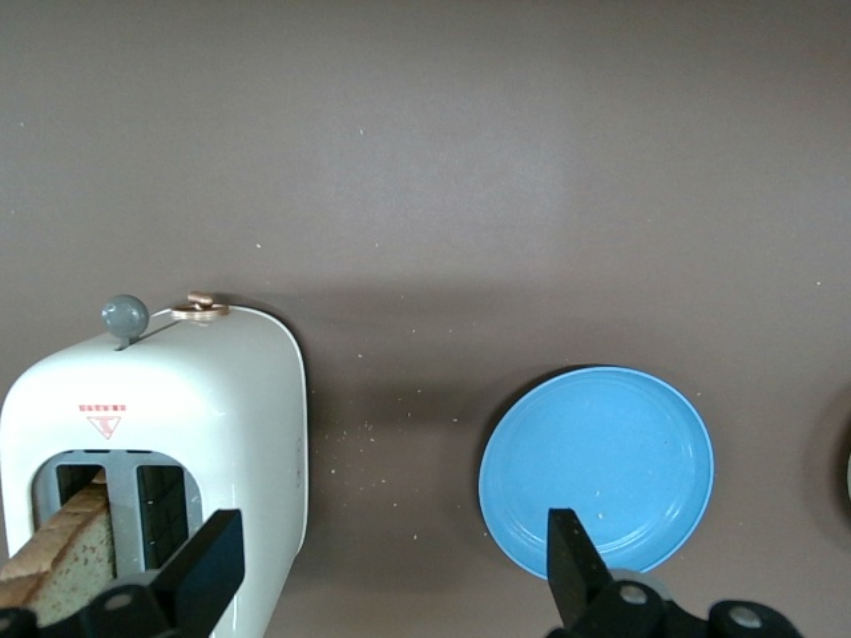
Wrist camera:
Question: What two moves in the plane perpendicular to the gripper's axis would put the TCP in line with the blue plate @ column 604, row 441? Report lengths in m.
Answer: 0.160 m to the right / 0.063 m down

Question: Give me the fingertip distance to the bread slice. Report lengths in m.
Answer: roughly 0.188 m

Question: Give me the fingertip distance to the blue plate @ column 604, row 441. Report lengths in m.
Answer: roughly 0.324 m

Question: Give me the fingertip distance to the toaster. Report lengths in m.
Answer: roughly 0.155 m

